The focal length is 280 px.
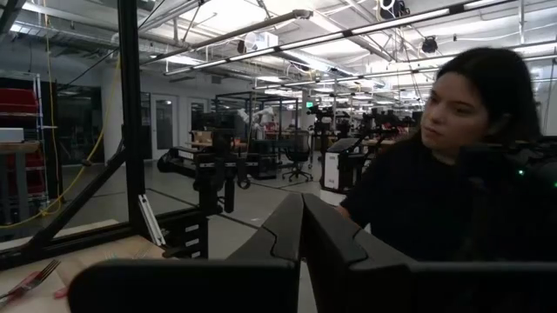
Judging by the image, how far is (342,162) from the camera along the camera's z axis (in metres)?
3.54

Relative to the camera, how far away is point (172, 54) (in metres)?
4.58

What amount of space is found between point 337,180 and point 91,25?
3.94m

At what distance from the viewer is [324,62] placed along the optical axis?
497.7 cm

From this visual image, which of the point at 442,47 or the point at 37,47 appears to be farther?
the point at 442,47

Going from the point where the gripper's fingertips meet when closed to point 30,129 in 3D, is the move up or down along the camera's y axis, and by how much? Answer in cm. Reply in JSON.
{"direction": "up", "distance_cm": 36.4}

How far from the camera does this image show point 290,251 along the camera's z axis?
62 mm

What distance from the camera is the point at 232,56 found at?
4.68 m

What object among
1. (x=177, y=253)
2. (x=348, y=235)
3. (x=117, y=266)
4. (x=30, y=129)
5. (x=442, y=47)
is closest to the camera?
(x=117, y=266)

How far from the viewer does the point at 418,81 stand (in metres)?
5.02

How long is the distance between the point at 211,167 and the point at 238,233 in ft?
7.13

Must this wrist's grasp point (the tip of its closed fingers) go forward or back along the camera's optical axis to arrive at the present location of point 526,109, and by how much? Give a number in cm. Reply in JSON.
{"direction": "forward", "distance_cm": 43.9}

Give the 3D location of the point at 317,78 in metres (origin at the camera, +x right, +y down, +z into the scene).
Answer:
(0.657, -1.438, 5.030)

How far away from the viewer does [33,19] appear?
3.74 m

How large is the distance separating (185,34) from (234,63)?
99.2cm

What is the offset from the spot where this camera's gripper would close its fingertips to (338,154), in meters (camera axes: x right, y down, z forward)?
(0.723, -0.079, 3.426)

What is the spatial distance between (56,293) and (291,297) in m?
0.63

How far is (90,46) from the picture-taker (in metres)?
4.44

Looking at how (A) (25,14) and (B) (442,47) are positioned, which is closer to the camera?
(A) (25,14)

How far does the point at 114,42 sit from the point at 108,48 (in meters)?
0.39

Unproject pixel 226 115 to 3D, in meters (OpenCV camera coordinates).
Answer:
(-0.930, -0.761, 4.883)

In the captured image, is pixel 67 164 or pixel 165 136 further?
pixel 165 136

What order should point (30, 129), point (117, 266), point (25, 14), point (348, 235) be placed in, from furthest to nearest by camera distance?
1. point (25, 14)
2. point (30, 129)
3. point (348, 235)
4. point (117, 266)

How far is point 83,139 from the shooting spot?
14.384 ft

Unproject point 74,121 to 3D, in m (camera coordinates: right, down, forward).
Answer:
(-3.180, -0.585, 4.305)

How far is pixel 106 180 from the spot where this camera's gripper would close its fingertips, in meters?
0.73

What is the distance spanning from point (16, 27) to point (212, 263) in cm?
551.1
